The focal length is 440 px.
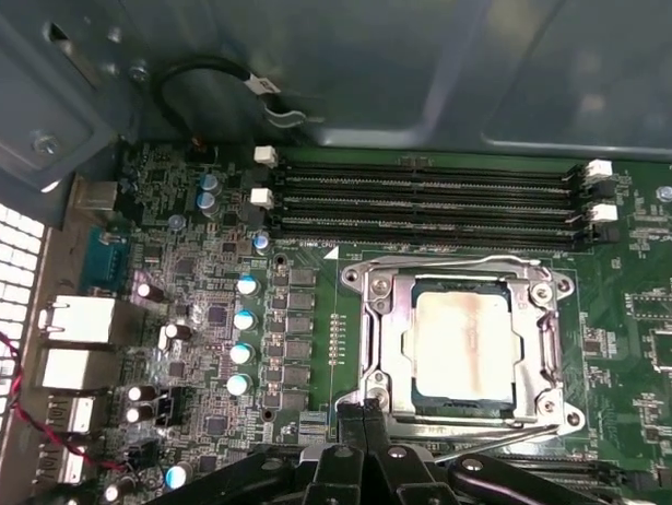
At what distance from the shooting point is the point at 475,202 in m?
0.200

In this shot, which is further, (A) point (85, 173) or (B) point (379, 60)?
(A) point (85, 173)

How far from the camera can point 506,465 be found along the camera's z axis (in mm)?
106

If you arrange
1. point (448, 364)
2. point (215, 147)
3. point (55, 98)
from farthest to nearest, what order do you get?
1. point (215, 147)
2. point (448, 364)
3. point (55, 98)

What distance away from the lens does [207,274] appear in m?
0.194

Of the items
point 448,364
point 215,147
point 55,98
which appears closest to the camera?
point 55,98

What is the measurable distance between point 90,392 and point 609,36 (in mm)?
221

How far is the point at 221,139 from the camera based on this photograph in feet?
0.682

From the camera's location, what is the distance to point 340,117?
0.634 ft

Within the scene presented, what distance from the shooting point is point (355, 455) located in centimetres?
11.0

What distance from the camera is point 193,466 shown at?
17.4 cm

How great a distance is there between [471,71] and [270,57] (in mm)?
73

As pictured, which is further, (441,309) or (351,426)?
(441,309)

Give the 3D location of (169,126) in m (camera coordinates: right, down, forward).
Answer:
(-0.073, -0.056, 0.191)

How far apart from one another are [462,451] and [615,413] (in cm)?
6.7

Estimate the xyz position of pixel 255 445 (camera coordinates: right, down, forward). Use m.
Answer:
(-0.033, 0.079, 0.175)

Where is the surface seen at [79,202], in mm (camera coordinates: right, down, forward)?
(-105, -20, 175)

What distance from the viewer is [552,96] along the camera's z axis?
167 mm

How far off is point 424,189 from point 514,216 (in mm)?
42

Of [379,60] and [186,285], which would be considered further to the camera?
[186,285]

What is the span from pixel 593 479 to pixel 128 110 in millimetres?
229

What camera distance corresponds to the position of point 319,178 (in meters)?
0.204
